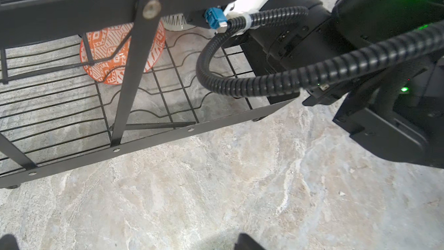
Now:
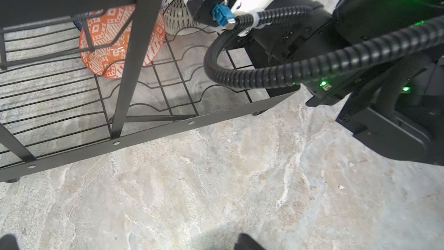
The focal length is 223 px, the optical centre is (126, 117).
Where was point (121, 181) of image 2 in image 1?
[121, 187]
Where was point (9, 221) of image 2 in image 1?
[9, 227]
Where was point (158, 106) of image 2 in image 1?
[158, 112]
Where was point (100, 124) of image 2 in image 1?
[100, 131]
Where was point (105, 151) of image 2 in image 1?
[105, 157]
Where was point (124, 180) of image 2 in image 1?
[124, 186]
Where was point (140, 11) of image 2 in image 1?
[139, 29]
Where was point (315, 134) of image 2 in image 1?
[316, 140]
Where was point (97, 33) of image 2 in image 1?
[97, 39]
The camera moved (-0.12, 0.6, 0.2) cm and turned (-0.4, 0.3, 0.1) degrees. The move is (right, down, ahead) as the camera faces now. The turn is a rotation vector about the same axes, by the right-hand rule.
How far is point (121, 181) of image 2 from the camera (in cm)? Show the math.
Same point in image 1: (121, 187)
Lens distortion: small
Without the rotation = (121, 187) rotated by (0.4, -0.3, -0.1) degrees = (120, 185)
Shift in y = 185 - 181 = 4 px, too small to triangulate
Depth ≈ 30.0 cm
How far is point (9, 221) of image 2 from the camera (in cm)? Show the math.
Same point in image 1: (9, 227)
Lens distortion: small, but non-square pixels can throw off triangulation
Depth ≈ 27.2 cm
